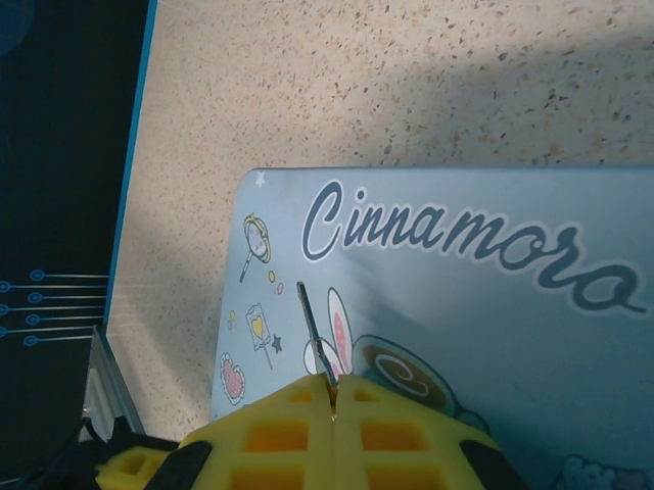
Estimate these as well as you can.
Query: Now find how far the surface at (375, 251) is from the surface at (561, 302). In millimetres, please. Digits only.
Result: 43
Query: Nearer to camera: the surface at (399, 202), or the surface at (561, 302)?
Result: surface at (561, 302)
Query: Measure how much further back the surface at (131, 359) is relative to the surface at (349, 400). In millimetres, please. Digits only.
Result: 423
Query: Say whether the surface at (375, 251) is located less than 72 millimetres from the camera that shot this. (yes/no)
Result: no
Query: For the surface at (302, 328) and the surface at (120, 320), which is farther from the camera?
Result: surface at (120, 320)
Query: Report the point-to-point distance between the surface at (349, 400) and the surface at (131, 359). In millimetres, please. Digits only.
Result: 504
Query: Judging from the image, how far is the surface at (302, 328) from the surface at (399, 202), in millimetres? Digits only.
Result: 48
